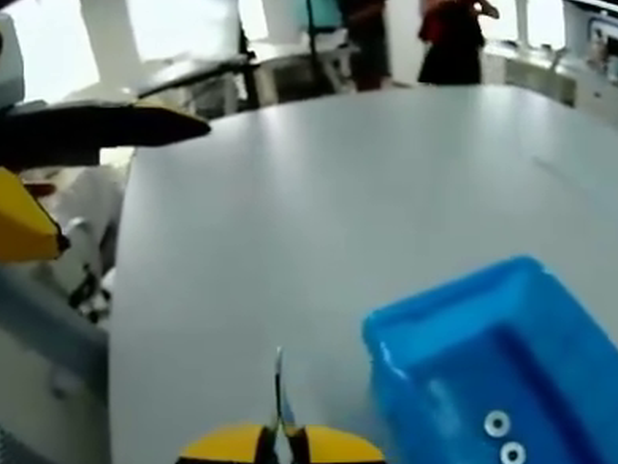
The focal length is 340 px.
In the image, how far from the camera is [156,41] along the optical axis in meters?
3.134

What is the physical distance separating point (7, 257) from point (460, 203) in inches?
14.16

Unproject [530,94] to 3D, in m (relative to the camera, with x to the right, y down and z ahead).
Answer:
(0.708, -0.451, 0.837)

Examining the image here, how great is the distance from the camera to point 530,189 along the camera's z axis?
0.348 m

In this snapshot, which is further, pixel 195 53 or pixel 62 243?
pixel 195 53

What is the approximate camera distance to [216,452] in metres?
0.073

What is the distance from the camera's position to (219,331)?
8.58 inches

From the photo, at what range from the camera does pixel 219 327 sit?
0.725 feet

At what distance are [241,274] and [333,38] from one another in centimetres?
217.3

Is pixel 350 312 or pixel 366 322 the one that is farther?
pixel 350 312

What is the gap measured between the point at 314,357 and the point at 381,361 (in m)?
0.070

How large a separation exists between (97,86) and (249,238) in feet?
13.404

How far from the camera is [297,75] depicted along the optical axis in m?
2.490

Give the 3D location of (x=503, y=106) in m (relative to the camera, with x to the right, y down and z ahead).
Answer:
(0.465, -0.305, 0.666)

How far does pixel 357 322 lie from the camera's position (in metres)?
0.217

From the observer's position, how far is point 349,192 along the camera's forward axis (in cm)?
35.9

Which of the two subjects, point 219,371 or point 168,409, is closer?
point 168,409

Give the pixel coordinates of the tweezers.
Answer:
(279, 403)
